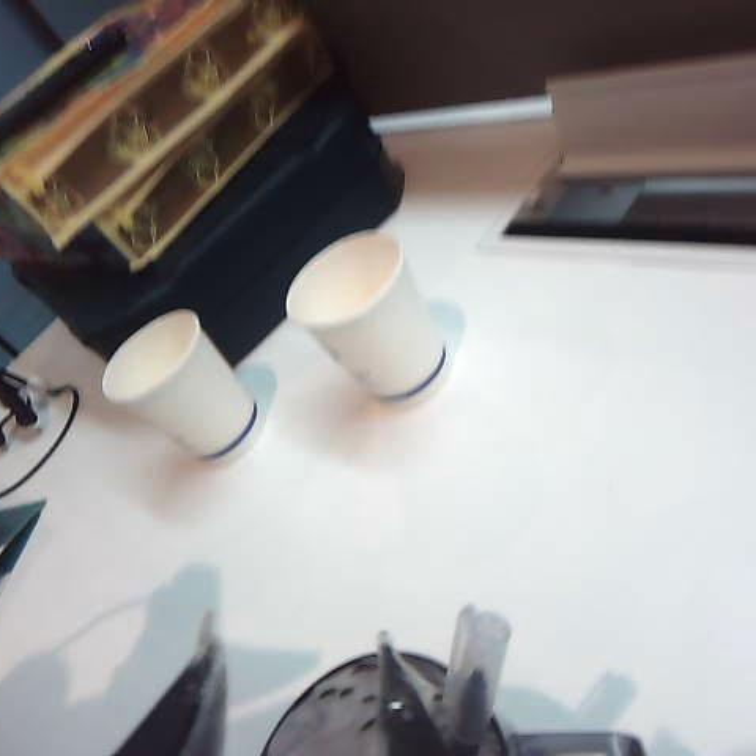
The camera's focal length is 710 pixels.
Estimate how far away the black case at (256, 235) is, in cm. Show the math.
True span ≈ 27.4 cm
Edge pixels: (81, 338), (388, 159)
Span in pixels = √((388 - 81)² + (338 - 159)²) = 355 px
Distance = focal length · true span / span in pixels = 710 · 27.4 / 355 = 54.8 cm
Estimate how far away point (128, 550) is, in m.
0.464
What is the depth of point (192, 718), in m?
0.080
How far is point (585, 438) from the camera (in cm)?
34.6
